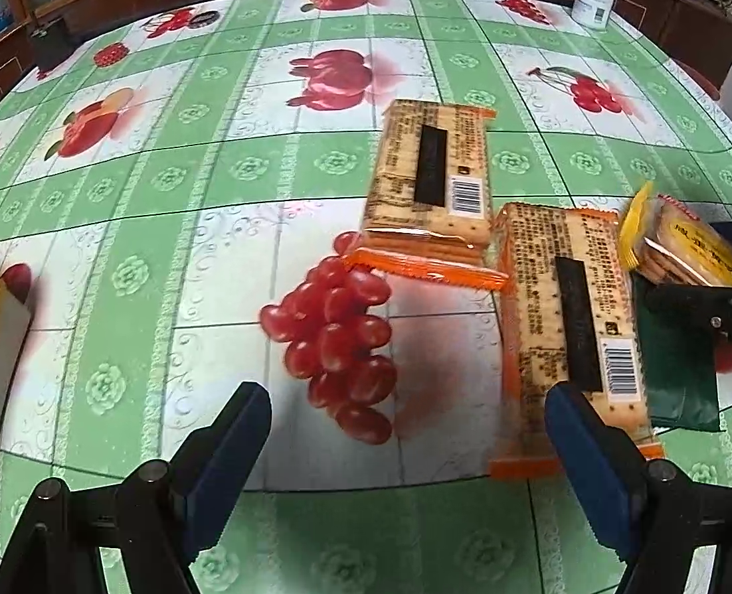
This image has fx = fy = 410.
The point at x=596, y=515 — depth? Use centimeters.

roughly 7.1 cm

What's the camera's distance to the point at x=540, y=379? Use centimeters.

roughly 13.2 cm

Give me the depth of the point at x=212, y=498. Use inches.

roughly 3.1 in

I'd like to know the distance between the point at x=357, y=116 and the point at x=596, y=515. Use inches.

roughly 9.4 in

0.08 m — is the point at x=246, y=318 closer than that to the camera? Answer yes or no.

no

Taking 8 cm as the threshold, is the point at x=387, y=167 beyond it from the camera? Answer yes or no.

yes

